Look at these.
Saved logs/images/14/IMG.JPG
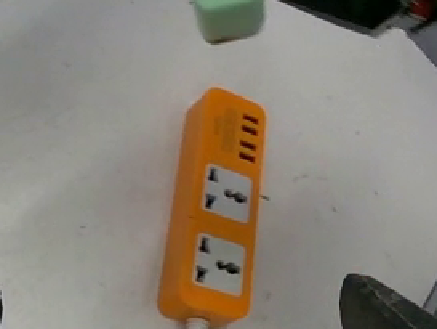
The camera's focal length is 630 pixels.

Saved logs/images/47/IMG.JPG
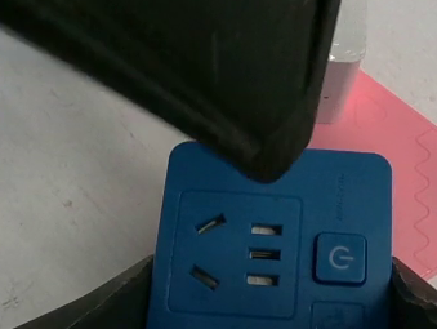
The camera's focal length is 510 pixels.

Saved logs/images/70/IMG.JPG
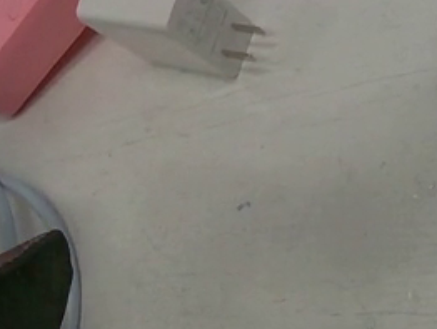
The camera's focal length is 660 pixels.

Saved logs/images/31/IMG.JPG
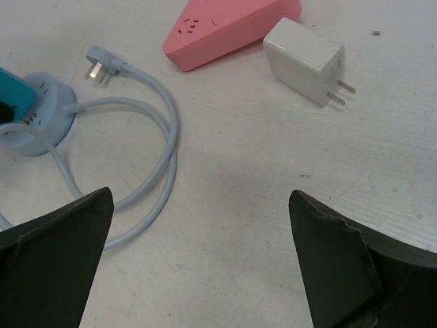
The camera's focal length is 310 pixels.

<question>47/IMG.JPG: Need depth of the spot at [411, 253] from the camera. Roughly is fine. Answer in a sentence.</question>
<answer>The estimated depth of the spot at [411, 253] from the camera is 180 millimetres.</answer>
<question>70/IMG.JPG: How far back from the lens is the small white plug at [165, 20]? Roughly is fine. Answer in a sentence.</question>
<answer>The small white plug at [165, 20] has a depth from the camera of 265 millimetres.</answer>
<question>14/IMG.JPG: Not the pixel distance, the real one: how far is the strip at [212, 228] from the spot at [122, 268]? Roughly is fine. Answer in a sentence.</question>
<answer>The Euclidean distance from the strip at [212, 228] to the spot at [122, 268] measures 61 millimetres.</answer>
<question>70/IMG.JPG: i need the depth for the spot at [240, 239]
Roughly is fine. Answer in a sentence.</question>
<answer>As far as I can tell, the spot at [240, 239] is 283 millimetres from the camera.</answer>
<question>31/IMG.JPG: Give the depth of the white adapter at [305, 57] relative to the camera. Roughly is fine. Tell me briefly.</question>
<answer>The depth of the white adapter at [305, 57] is 224 millimetres.</answer>
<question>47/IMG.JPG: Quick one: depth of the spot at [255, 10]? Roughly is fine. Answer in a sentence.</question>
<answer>The distance from the camera to the spot at [255, 10] is 64 millimetres.</answer>
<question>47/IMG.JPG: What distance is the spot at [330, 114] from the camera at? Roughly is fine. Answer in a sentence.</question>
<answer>The spot at [330, 114] lies at roughly 196 millimetres from the camera.</answer>
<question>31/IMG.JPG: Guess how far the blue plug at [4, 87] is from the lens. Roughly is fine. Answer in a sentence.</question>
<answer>As far as I can tell, the blue plug at [4, 87] is 309 millimetres from the camera.</answer>
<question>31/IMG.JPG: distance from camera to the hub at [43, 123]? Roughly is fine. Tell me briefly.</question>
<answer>The scene depth at the hub at [43, 123] is 343 millimetres.</answer>
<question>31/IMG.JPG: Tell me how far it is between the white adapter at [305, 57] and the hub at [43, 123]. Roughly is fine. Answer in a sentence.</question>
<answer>The estimated distance from the hub at [43, 123] to the white adapter at [305, 57] is 288 millimetres.</answer>
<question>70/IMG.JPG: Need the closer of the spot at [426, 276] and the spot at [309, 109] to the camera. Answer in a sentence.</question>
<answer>In the comparison between the spot at [426, 276] and the spot at [309, 109], the closer to the camera is the spot at [426, 276].</answer>
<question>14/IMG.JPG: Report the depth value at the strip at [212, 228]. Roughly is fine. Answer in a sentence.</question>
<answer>The estimated depth of the strip at [212, 228] from the camera is 391 millimetres.</answer>
